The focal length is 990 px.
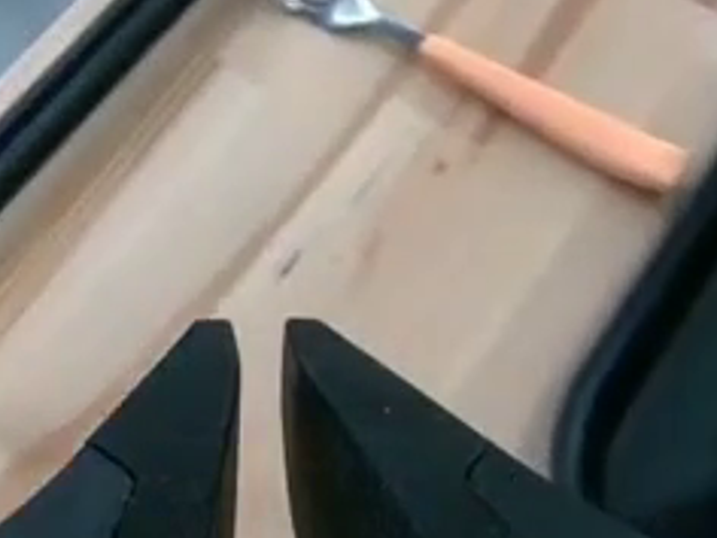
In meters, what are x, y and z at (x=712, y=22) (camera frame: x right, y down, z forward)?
(0.145, -0.104, 0.437)

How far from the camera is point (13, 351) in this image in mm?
364

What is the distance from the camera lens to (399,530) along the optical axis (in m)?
0.070

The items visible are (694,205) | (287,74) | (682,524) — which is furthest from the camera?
(287,74)

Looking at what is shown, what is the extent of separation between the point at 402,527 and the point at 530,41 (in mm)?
383

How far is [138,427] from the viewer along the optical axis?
7.7 cm

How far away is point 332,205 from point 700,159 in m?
0.144

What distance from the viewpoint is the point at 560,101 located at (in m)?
0.409

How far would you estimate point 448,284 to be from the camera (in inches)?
15.22

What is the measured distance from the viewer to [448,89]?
1.370 ft

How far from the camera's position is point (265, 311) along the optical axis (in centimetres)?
37.7

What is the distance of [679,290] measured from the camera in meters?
0.377

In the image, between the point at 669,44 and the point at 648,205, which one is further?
the point at 669,44

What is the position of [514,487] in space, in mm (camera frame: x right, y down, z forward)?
(10, 15, 72)

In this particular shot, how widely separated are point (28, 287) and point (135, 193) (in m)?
0.057

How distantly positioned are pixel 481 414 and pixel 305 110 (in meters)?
0.140

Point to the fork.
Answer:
[542,107]

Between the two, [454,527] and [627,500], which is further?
[627,500]
